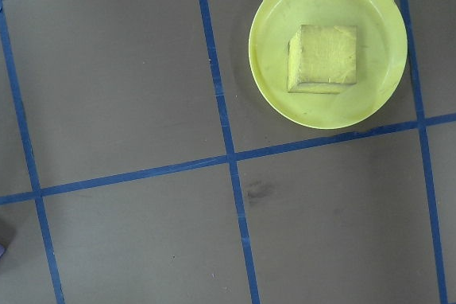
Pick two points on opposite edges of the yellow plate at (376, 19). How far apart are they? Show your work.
Real span ≈ 18.2 cm
Edges: (250, 64), (404, 64)
Span in the image = 404 - 250 = 154 px
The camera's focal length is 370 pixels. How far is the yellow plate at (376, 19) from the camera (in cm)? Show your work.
Depth = focal length · real span / span in the image = 370 · 18.2 / 154 = 43.7 cm
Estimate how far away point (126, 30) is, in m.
0.440
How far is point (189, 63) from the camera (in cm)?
44.5
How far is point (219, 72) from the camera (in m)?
0.446
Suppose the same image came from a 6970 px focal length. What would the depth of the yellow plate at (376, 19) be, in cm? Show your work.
Depth = focal length · real span / span in the image = 6970 · 18.2 / 154 = 823.7 cm
